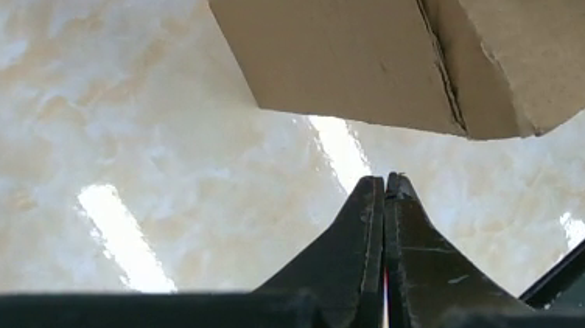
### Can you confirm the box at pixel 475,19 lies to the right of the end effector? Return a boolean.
True

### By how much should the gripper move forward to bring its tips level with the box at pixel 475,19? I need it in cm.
~2.6 centimeters.

